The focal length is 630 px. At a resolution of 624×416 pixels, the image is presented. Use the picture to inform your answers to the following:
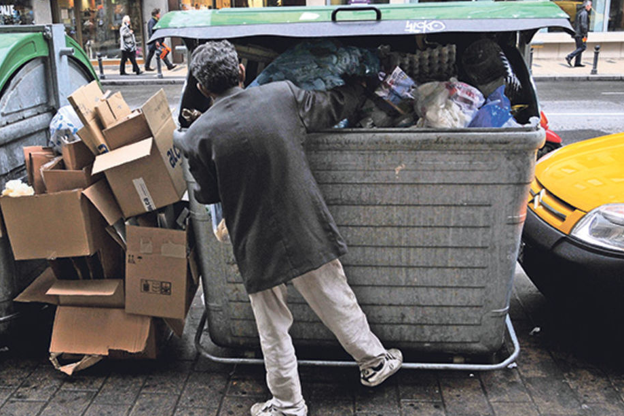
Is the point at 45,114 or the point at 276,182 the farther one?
the point at 45,114

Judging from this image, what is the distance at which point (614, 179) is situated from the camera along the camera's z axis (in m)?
3.31

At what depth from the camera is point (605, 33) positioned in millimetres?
18805

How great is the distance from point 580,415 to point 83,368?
2400 mm

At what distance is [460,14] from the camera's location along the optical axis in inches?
109

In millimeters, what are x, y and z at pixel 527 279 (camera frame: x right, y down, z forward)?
(1473, 486, 4316)

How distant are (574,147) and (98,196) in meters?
2.98

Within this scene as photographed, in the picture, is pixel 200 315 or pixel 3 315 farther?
pixel 200 315

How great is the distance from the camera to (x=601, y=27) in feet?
62.3

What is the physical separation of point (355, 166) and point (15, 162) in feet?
5.96

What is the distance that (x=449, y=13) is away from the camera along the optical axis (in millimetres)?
2809

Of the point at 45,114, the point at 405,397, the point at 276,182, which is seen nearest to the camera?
the point at 276,182

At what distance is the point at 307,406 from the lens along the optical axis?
2941 millimetres

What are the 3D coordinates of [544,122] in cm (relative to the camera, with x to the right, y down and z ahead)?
(211, -78, 571)

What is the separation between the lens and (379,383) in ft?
9.74

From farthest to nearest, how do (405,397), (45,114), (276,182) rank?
(45,114) → (405,397) → (276,182)

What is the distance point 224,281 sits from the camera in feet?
9.97

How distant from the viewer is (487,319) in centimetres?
297

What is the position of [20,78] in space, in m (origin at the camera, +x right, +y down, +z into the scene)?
(-1.57, -0.70, 3.40)

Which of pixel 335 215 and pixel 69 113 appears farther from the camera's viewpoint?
pixel 69 113

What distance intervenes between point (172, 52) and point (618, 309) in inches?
724

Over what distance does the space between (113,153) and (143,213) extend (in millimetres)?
323

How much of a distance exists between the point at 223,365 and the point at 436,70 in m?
1.89
